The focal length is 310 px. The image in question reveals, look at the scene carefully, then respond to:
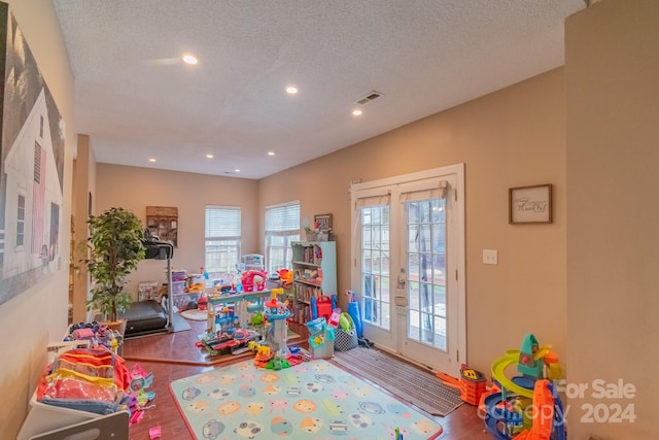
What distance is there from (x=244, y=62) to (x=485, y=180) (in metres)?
2.36

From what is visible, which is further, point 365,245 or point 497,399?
point 365,245

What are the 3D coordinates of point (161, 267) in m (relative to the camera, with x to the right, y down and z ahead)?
(-3.45, 0.97, 6.36)

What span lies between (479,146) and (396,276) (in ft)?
5.70

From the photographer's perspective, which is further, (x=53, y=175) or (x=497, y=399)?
(x=497, y=399)

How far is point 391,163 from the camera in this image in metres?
3.94

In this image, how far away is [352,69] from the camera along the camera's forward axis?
248cm

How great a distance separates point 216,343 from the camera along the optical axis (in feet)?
12.7

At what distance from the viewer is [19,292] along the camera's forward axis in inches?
47.5

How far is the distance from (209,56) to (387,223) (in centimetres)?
269

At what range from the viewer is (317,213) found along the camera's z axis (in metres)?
5.36

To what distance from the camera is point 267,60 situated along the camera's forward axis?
234 centimetres

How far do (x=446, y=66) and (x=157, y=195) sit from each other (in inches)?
236

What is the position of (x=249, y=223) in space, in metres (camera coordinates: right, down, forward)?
(-1.94, 0.08, 7.55)

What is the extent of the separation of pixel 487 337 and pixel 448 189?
1491mm

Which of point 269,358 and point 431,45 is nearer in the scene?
point 431,45

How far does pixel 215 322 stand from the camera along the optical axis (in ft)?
14.0

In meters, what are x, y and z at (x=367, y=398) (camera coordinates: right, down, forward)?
(0.34, 1.62, 2.83)

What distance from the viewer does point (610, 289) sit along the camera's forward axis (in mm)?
1729

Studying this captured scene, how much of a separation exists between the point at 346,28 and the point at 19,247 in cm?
202

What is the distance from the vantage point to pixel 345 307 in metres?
4.68

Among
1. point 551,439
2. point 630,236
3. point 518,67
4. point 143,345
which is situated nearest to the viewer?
point 630,236

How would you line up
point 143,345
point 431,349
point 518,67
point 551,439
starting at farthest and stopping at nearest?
1. point 143,345
2. point 431,349
3. point 518,67
4. point 551,439
